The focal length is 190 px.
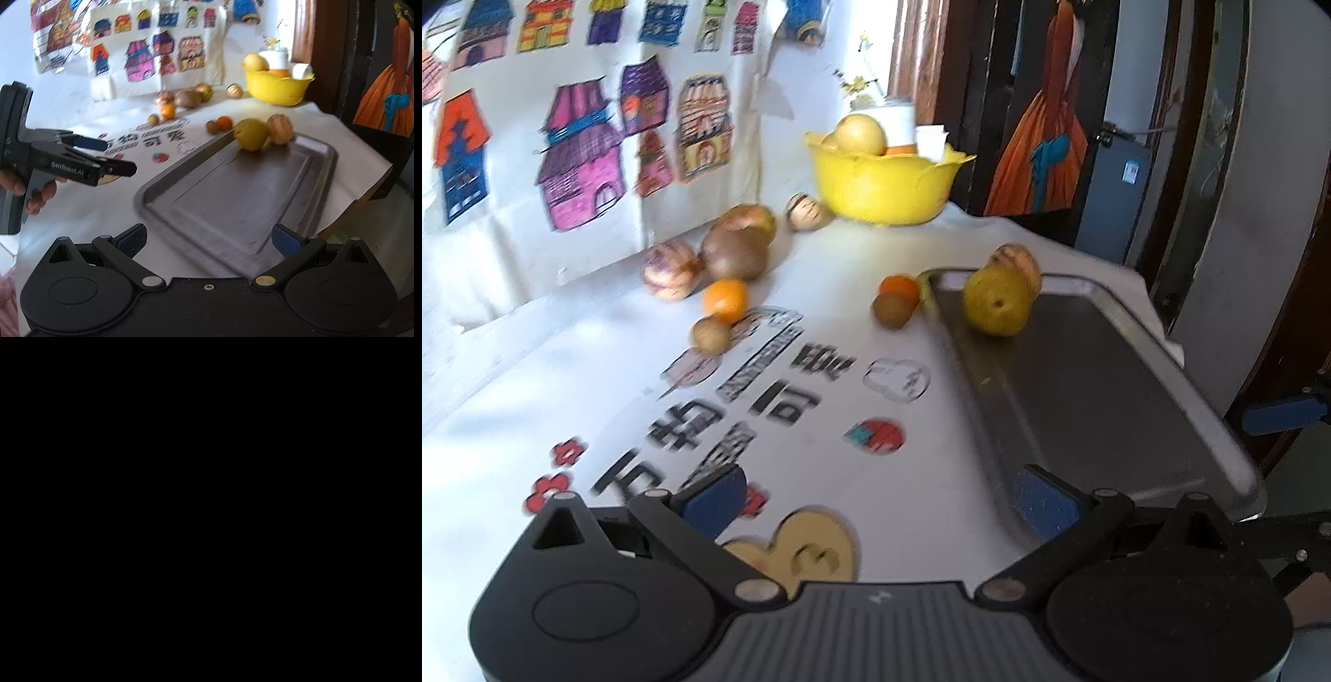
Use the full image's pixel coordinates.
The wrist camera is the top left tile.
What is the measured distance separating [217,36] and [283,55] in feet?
0.63

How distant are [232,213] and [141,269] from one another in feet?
0.58

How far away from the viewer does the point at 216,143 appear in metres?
0.33

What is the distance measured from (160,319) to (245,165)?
0.27 metres

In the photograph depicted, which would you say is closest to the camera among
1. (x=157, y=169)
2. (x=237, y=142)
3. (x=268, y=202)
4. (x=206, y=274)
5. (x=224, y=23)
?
(x=206, y=274)

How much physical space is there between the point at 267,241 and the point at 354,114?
2.619 ft

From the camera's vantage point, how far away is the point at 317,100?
22.77 inches

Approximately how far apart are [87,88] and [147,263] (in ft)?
1.50

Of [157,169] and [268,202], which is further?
[157,169]

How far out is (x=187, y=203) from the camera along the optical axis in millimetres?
243

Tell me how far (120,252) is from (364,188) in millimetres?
365

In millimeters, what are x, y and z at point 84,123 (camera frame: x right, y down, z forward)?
(-333, -148, 426)

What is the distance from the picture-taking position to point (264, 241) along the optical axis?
198 millimetres

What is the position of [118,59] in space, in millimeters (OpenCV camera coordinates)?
(-227, -297, 377)

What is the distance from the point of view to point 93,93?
1.290ft

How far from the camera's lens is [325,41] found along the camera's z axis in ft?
1.39

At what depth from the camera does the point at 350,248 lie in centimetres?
6.8

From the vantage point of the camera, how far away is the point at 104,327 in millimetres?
33

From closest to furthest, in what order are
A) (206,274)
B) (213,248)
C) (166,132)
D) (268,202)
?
(206,274)
(213,248)
(268,202)
(166,132)

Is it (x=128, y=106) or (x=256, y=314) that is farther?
(x=128, y=106)

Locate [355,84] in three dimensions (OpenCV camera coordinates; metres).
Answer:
(0.589, -0.382, 0.540)

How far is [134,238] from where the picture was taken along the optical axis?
0.333ft
